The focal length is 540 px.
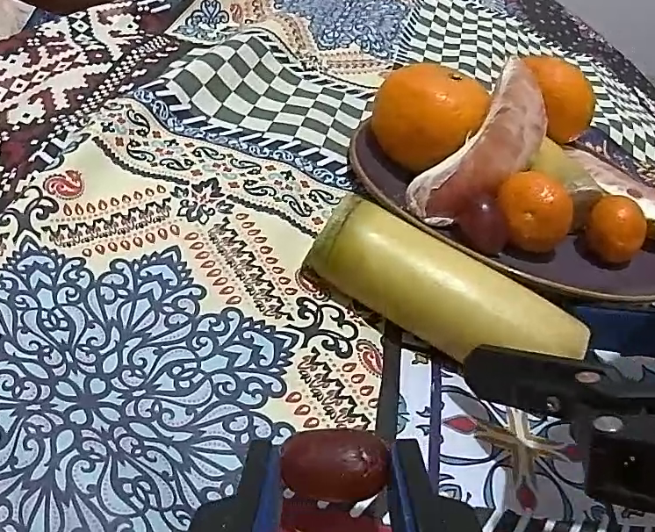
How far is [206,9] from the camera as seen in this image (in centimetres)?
36.4

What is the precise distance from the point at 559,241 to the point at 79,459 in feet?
0.695

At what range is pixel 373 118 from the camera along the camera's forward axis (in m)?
0.268

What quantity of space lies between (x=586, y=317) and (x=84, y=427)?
0.177 metres

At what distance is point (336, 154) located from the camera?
26.9cm

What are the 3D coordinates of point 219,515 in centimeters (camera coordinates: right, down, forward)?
(-1.9, 4.4, 8.7)

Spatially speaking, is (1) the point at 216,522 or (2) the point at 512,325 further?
(2) the point at 512,325

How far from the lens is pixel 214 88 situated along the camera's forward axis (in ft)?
0.913

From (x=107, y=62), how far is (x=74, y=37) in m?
0.047

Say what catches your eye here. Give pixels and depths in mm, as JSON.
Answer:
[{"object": "red jujube", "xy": [334, 466], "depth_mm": 112}]

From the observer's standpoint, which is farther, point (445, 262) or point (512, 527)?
point (445, 262)

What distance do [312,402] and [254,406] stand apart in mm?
19

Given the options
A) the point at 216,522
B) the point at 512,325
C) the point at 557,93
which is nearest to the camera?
the point at 216,522

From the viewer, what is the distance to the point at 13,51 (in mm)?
273

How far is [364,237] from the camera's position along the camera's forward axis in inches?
7.50

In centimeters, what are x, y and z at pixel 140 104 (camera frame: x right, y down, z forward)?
(-8.8, -7.8, 23.7)

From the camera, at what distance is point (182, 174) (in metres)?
0.225

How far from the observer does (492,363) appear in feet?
0.537
